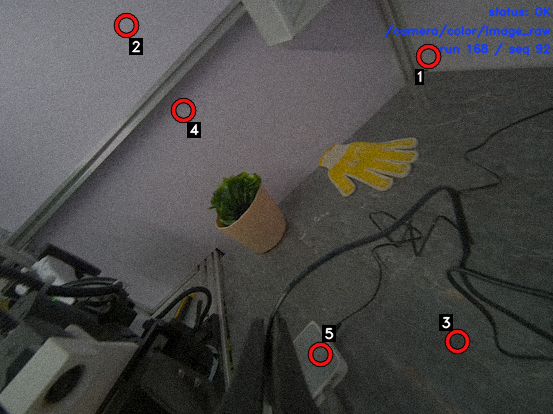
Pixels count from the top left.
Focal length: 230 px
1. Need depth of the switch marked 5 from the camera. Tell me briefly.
The camera is 31.8 centimeters from the switch marked 5.
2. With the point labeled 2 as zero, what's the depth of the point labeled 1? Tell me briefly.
I'd say 14.1 centimeters.
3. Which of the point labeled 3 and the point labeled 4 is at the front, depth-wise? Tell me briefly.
That would be the point labeled 3.
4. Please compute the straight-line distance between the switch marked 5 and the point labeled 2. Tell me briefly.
Around 64.0 centimeters.
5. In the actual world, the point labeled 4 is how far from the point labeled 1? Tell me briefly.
About 60.6 centimeters.
